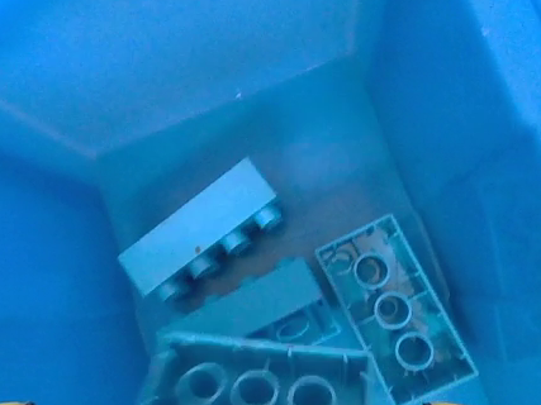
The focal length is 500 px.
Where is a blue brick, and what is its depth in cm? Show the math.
Location: (388, 298)
Edge pixels: (354, 232), (436, 390)
Size in the image = sqrt((436 - 354)^2 + (390 - 232)^2) = 178 px
Actual size ≈ 6.3 cm
Depth = focal length * actual size / size in the image = 500 * 6.3 / 178 = 17.7 cm
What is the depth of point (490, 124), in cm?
11.2
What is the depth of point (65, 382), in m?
0.150
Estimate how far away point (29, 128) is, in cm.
17.8
